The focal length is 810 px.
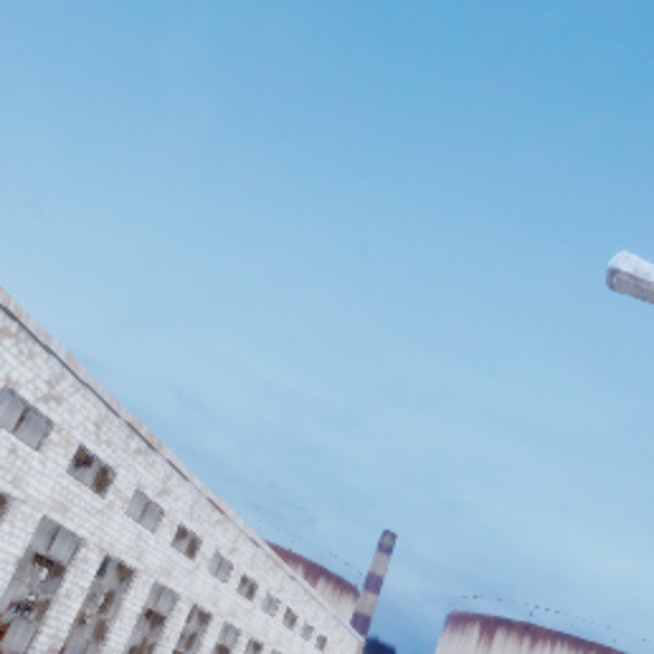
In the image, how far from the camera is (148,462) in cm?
3097

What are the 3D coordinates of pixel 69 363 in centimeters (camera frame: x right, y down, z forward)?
(-790, 123, 2504)

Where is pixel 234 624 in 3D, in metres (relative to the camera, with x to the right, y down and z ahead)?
(-4.84, 15.80, 42.14)

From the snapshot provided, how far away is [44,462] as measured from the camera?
25249mm

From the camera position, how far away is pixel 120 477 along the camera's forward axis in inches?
1157

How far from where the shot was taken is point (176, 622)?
3582cm

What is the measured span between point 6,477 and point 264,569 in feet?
77.0

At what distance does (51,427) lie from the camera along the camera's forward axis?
999 inches

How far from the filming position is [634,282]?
30.8 ft

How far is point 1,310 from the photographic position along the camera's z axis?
73.3 ft

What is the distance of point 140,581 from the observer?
32.2 m

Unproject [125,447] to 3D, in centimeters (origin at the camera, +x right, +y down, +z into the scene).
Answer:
(-727, 446, 2930)

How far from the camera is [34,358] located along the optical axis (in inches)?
942
